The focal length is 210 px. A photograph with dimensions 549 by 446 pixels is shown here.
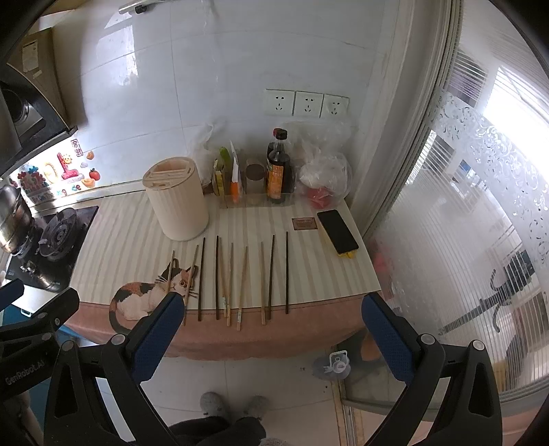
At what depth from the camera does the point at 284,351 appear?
0.55 m

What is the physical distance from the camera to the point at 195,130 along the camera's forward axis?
584 millimetres

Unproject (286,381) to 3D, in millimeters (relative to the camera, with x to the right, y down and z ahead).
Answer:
(64, 835, 978)

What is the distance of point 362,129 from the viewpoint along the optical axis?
60.8cm

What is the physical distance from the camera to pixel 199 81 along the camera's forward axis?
0.46 m

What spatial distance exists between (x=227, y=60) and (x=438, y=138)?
0.61 metres

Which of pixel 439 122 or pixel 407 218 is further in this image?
pixel 407 218

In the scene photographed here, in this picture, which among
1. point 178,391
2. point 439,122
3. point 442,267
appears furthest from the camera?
point 178,391

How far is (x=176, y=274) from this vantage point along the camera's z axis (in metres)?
0.52

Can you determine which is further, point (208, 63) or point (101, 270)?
point (101, 270)

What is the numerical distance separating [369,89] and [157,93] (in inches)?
25.74

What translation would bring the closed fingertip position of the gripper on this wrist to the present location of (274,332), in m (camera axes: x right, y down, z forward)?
(-0.003, 0.193, 0.324)

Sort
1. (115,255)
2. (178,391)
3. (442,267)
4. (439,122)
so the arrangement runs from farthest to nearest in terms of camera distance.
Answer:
(178,391) → (115,255) → (442,267) → (439,122)

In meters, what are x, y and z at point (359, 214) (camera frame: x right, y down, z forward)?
(0.331, -0.076, 0.789)

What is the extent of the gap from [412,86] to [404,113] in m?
0.09

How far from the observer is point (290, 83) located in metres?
0.50

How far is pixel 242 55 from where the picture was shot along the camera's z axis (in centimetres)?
41.6

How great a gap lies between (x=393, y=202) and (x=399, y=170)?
13.8 centimetres

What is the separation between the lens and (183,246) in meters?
0.57

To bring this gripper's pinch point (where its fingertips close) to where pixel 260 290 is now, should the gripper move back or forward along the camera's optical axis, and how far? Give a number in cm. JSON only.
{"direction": "forward", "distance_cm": 38.6}

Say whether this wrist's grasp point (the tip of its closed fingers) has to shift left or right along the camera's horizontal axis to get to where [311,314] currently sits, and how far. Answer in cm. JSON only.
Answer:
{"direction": "right", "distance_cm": 8.8}

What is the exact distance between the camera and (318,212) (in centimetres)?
69.2

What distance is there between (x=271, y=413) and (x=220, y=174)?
120.0cm

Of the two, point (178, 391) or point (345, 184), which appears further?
point (178, 391)

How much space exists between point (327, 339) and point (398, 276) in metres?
0.35

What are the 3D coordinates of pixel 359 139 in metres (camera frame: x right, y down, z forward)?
(0.289, -0.323, 0.634)

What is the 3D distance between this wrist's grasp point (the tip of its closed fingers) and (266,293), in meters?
0.40
